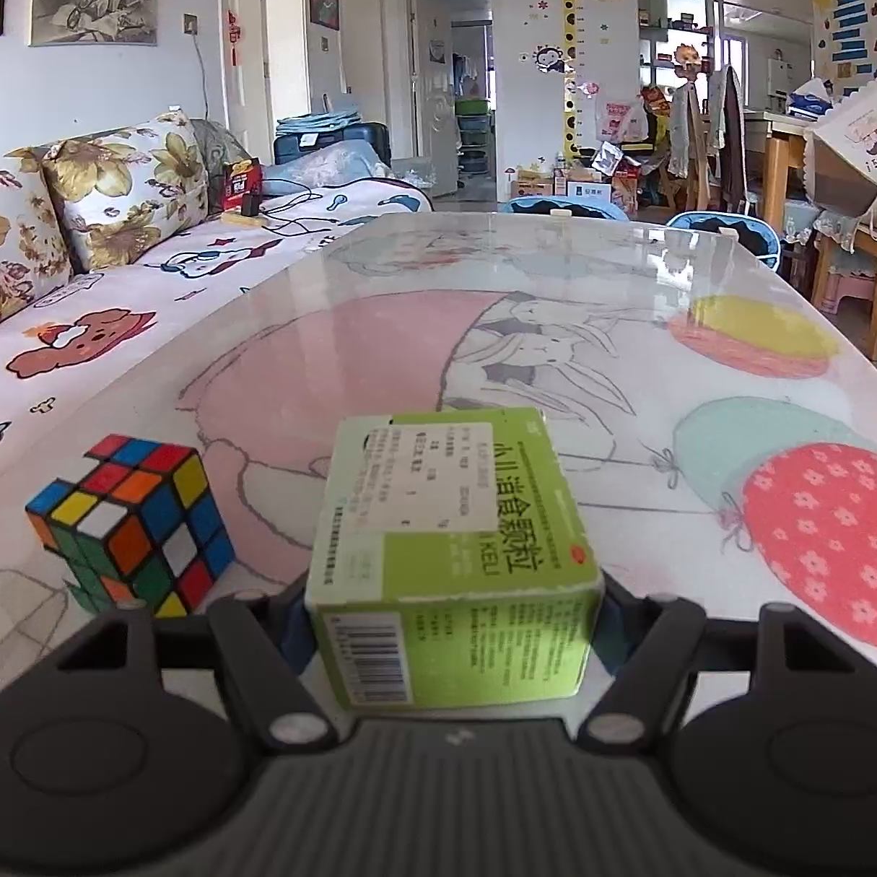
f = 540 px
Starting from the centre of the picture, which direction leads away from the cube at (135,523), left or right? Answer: right
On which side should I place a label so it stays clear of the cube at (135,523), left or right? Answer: right
